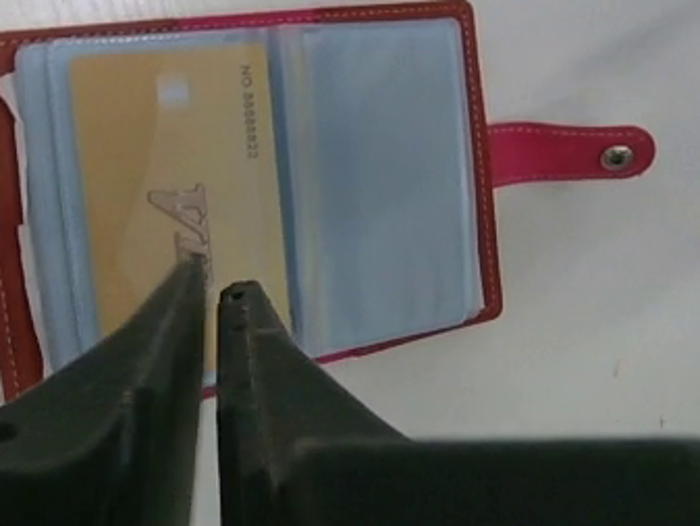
From this vantage point, how far off is the point at (509,433)?
Answer:
approx. 298 mm
From this vantage point, how far off is the gold-tan credit card located at (163,188)?
Answer:
approx. 205 mm
From this vantage point, how far off is the point at (285,111)?
Answer:
approx. 227 mm
